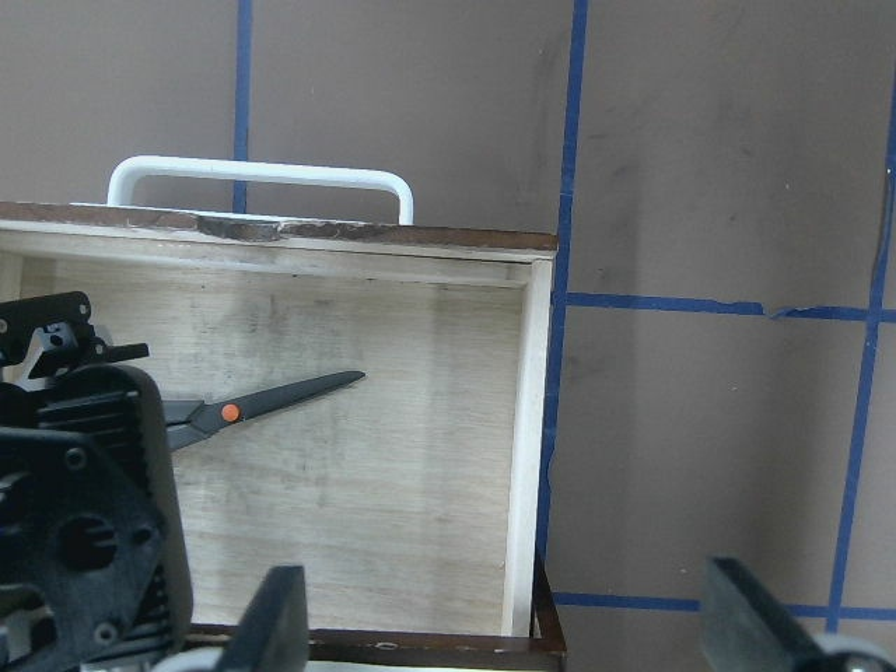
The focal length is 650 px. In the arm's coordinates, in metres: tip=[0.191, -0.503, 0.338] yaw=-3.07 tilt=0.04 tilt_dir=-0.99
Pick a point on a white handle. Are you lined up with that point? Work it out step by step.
White handle: pixel (132, 168)
Going straight down, the gripper lands at: (481, 415)
Offset right in the image ≈ -0.185 m
Offset up in the image ≈ 0.140 m
Image right, in the arm's axes = (cos(yaw), sin(yaw)) = (cos(-3.07), sin(-3.07)) = (-0.997, -0.072)
Image up, in the arm's axes = (-sin(yaw), cos(yaw)) = (0.072, -0.997)
Move = offset right × image right + offset up × image up = -0.185 × (-0.997, -0.072) + 0.140 × (0.072, -0.997) = (0.195, -0.126) m
Goal = tip + move = (0.191, -0.503) + (0.195, -0.126) = (0.386, -0.629) m
Length of the move = √(0.195² + (-0.126)²) = 0.232 m
Lined up (within 0.02 m)? 0.232 ≥ 0.02, so no
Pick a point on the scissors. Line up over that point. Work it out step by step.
Scissors: pixel (191, 420)
Going straight down, the gripper lands at: (481, 415)
Offset right in the image ≈ -0.163 m
Offset up in the image ≈ 0.001 m
Image right, in the arm's axes = (cos(yaw), sin(yaw)) = (cos(-3.07), sin(-3.07)) = (-0.997, -0.072)
Image up, in the arm's axes = (-sin(yaw), cos(yaw)) = (0.072, -0.997)
Move = offset right × image right + offset up × image up = -0.163 × (-0.997, -0.072) + 0.001 × (0.072, -0.997) = (0.163, 0.011) m
Goal = tip + move = (0.191, -0.503) + (0.163, 0.011) = (0.354, -0.492) m
Length of the move = √(0.163² + 0.011²) = 0.163 m
Lined up before the move (within 0.02 m)? 0.163 ≥ 0.02, so no
